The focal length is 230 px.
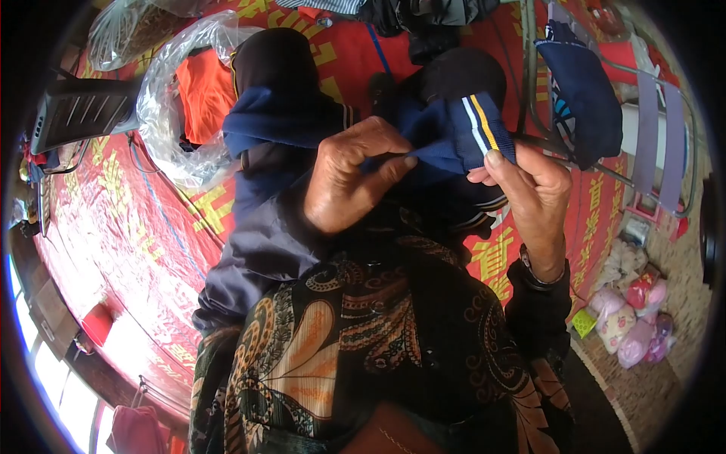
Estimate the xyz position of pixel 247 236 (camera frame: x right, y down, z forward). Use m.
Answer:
(-0.119, 0.006, 0.210)

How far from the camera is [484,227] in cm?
31.3

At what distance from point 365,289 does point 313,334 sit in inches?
2.37

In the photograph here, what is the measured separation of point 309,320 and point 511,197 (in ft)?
0.641

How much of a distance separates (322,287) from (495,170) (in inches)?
7.13

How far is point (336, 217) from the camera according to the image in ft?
0.640

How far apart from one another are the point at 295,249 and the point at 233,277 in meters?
0.096

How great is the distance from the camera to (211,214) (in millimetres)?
722

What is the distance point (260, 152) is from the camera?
10.35 inches

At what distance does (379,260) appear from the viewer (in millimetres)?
230

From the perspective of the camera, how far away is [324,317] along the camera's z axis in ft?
0.586

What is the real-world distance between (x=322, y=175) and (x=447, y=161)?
4.20 inches

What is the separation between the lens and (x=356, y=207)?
7.52 inches

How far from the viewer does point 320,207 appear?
19.2 centimetres

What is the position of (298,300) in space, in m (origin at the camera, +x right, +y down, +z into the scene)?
(-0.059, 0.062, 0.191)

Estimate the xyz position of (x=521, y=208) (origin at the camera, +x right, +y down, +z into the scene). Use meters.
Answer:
(0.127, -0.018, 0.160)

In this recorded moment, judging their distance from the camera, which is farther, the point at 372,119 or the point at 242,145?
the point at 242,145

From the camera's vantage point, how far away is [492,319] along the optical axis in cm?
19.8

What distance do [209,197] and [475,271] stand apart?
1189 mm
